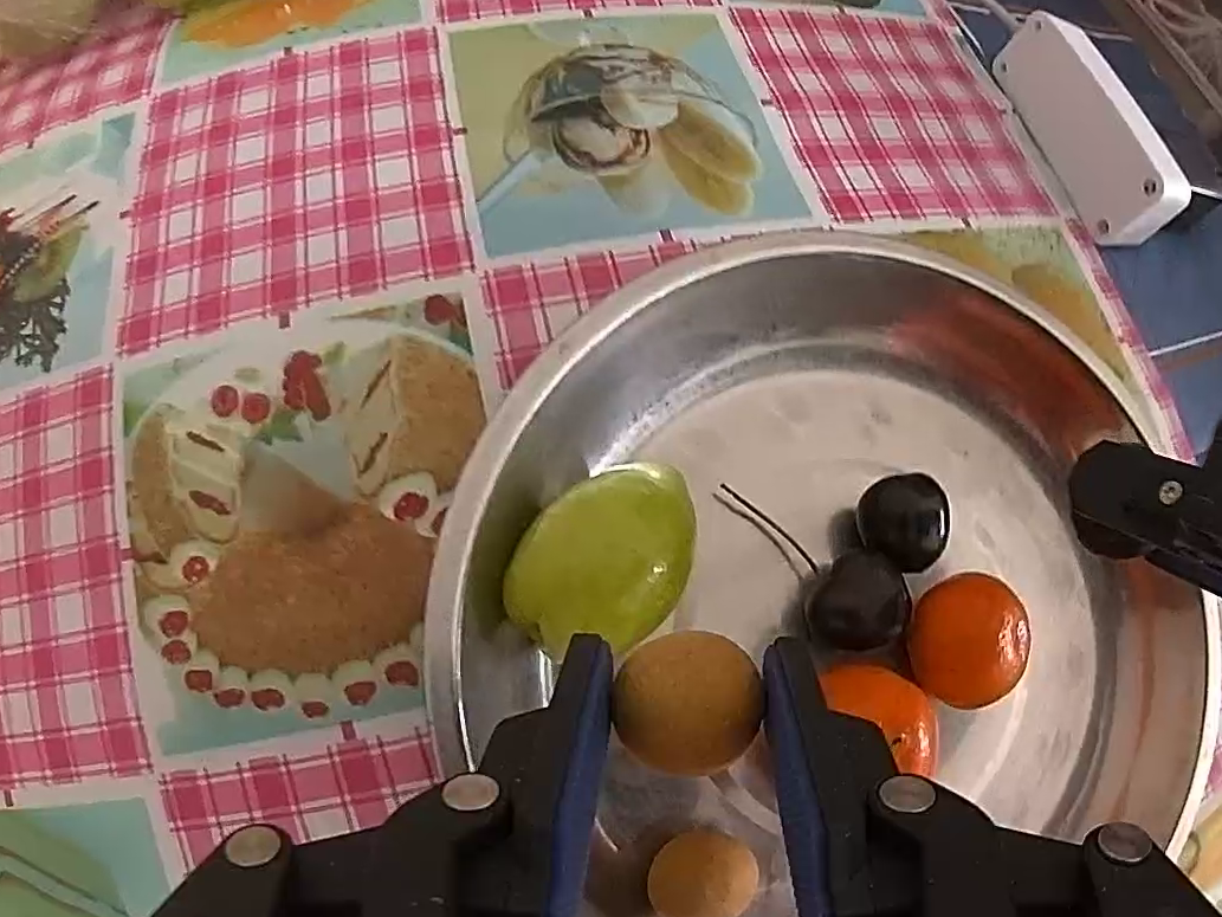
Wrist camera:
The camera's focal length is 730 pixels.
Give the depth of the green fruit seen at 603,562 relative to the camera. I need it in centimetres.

Somewhere near 15.7 cm.

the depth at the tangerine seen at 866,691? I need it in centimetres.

16.3 cm, roughly.

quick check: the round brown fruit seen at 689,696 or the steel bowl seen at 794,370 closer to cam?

The round brown fruit is nearer.

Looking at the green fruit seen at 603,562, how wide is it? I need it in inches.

Approximately 1.4 in.

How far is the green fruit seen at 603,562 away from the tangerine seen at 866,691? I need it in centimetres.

Close to 6.9 cm.

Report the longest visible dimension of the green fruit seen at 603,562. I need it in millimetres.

My estimate is 52 mm.

